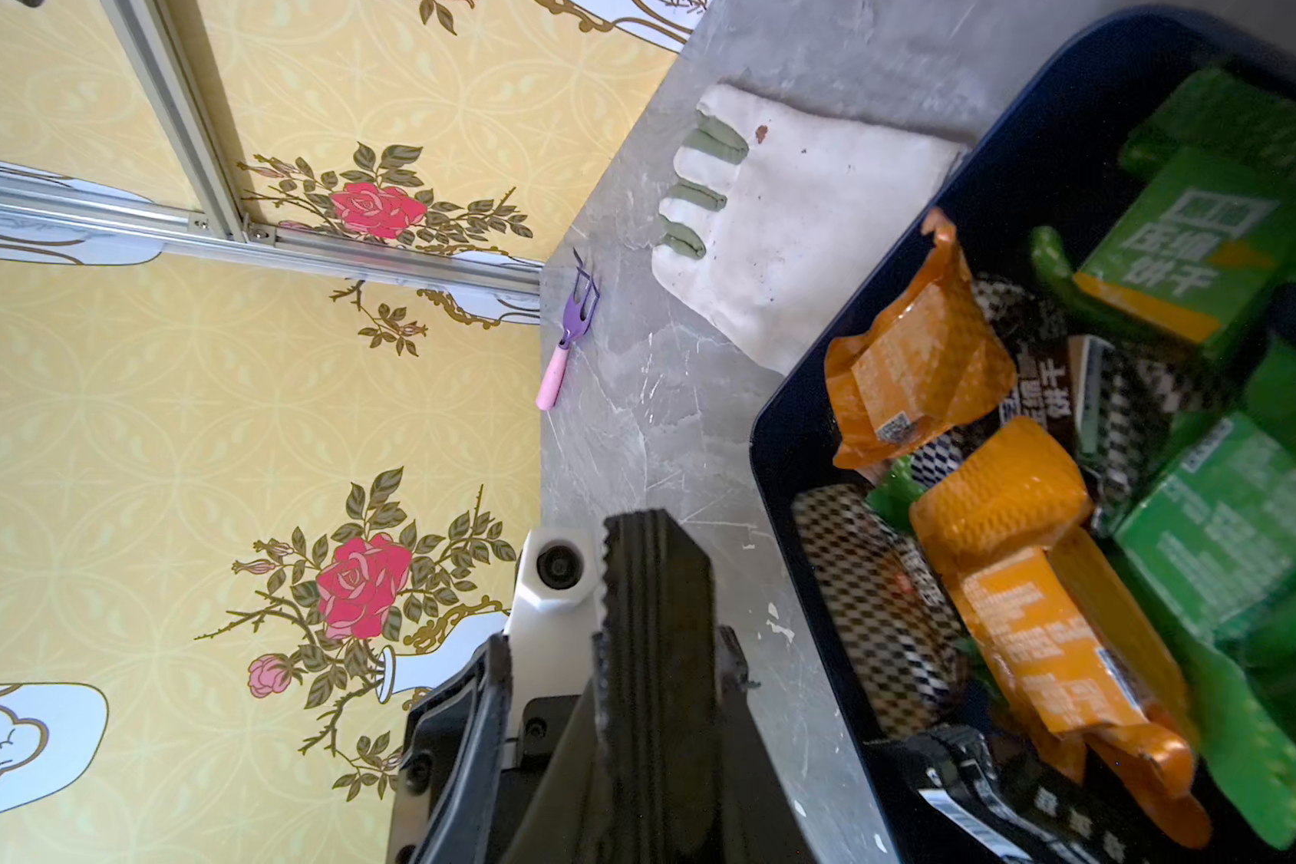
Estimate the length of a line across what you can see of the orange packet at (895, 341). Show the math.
True span ≈ 5.6 cm
Edge pixels: (825, 372), (977, 306)
Span in the image = sqrt((977 - 825)^2 + (372 - 306)^2) = 166 px
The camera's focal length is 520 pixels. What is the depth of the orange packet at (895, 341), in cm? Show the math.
Distance from the camera = focal length * true span / span in the image = 520 * 5.6 / 166 = 17.5 cm
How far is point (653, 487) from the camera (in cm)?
44.5
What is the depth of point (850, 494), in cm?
22.4
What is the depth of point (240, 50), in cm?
47.6
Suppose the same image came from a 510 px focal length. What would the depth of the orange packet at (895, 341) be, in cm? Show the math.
Distance from the camera = focal length * true span / span in the image = 510 * 5.6 / 166 = 17.2 cm
